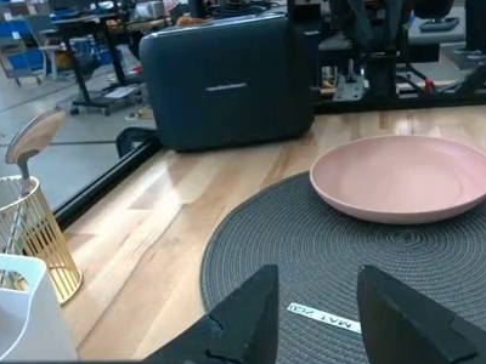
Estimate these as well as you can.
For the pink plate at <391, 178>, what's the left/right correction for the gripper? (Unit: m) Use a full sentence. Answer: The arm's lateral step to align the jaws with the pink plate at <391, 178> is 0.114m right.
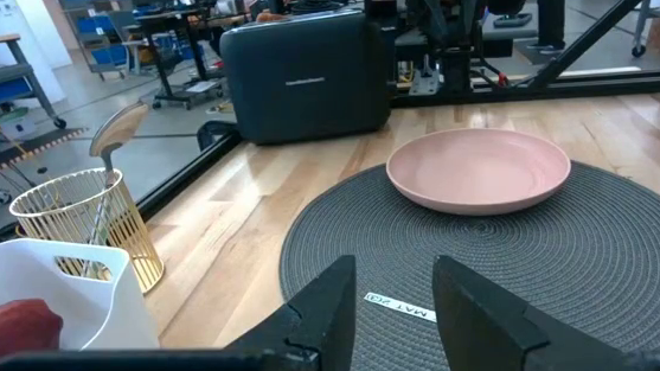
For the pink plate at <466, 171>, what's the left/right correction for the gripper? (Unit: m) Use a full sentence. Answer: The arm's lateral step to align the jaws with the pink plate at <466, 171> is 0.114m right.
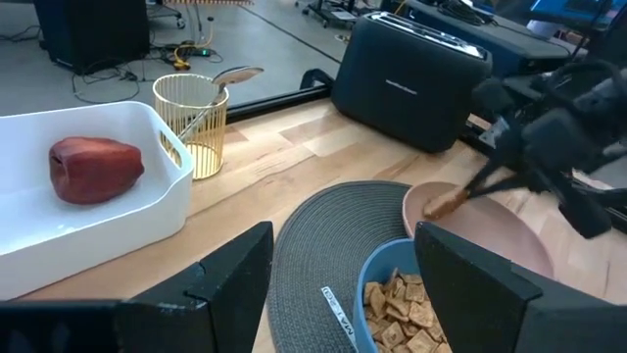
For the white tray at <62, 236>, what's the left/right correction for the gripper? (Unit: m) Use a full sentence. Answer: The arm's lateral step to align the jaws with the white tray at <62, 236> is 0.200m left.
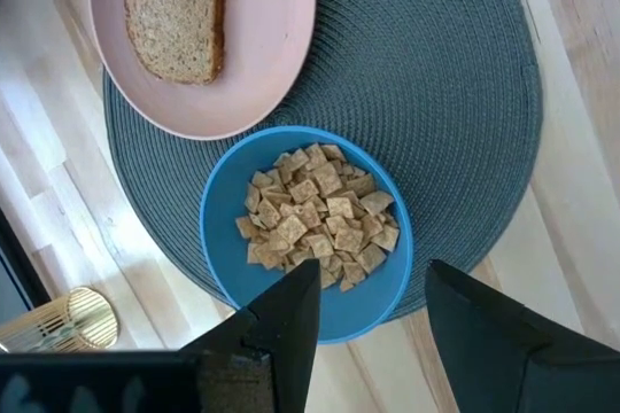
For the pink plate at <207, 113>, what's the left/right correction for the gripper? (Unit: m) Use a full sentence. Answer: The arm's lateral step to align the jaws with the pink plate at <207, 113> is 0.120m left.
